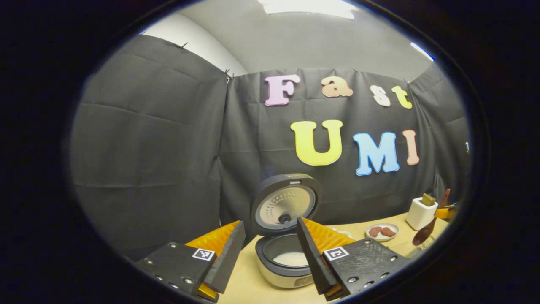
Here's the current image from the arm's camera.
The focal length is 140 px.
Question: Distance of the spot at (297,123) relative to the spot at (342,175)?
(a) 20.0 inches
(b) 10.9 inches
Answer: a

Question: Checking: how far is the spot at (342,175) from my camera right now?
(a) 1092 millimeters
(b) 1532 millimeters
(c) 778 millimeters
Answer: c

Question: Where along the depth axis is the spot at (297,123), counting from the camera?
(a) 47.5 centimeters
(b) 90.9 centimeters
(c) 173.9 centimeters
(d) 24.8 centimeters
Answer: b

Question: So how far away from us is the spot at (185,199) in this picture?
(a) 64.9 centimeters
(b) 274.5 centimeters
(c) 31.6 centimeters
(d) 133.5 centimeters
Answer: a

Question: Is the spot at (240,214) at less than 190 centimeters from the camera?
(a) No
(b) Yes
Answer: b

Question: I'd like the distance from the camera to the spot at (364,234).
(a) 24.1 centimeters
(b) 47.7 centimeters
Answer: b

